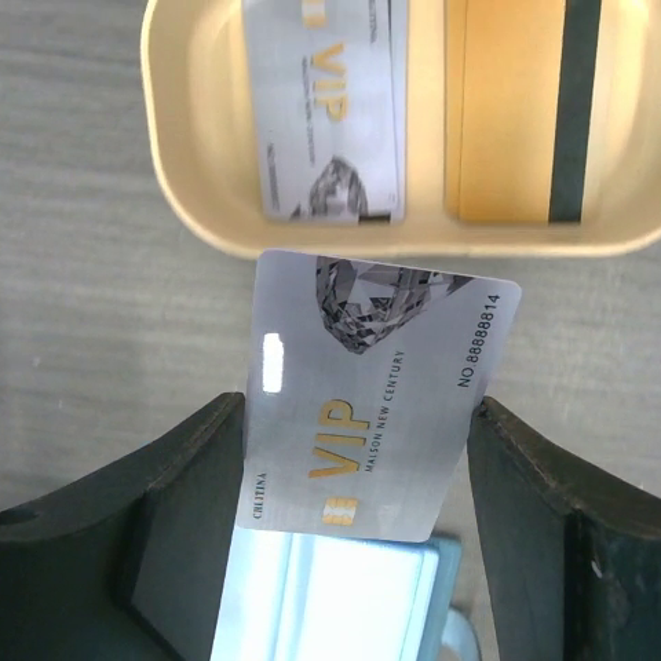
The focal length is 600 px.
Depth reading at the silver VIP card at [382, 386]? (in cm) Format: JSON
Answer:
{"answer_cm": 14}
Depth reading at the gold card at [506, 110]? (in cm) Format: JSON
Answer:
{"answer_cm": 23}
Depth reading at the yellow tray at [196, 172]? (in cm) Format: JSON
Answer:
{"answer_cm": 23}
Could you work out how far sideways the hand must move to line up with the yellow tray at [196, 172]? (in cm) Format: JSON Count right as positive.
Answer:
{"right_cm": -6}
L/R offset to the gold card at [506, 110] from the tips? (in cm) Format: JSON Use signs: + is right.
Answer:
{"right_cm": 6}
